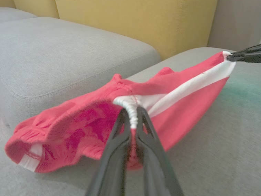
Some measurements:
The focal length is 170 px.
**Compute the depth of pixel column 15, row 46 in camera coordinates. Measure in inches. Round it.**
Approximately 25 in.

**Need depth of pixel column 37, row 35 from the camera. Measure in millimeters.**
The depth is 739 mm.

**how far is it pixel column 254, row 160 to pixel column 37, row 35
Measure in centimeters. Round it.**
Around 85 cm.

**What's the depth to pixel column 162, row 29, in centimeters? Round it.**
The camera is 70 cm from pixel column 162, row 29.

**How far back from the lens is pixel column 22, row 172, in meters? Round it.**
I'd estimate 0.20 m.

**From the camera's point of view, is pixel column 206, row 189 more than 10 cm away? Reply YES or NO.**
YES.

